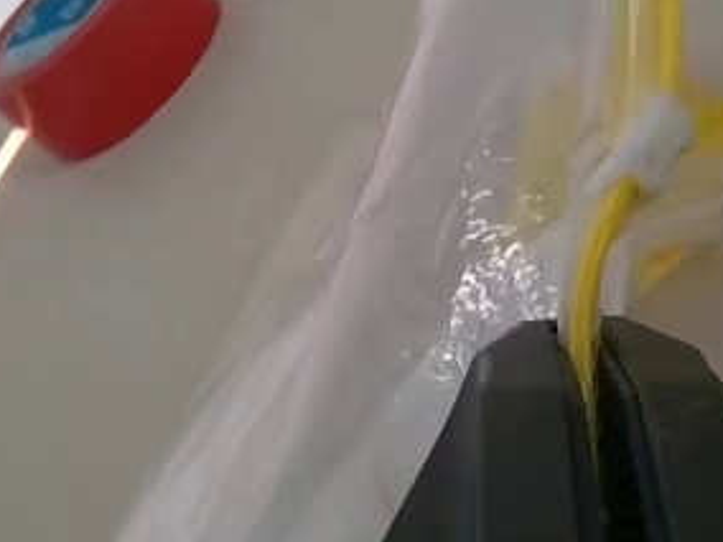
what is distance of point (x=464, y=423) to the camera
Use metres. Looks like 0.076 metres.
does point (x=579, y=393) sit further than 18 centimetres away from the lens nope
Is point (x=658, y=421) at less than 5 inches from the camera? yep
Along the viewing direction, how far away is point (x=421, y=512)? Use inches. It's about 2.8 inches away.
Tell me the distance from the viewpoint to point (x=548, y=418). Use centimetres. Maybe 7.4 centimetres.
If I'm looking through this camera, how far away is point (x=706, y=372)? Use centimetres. Looks like 7.8 centimetres.
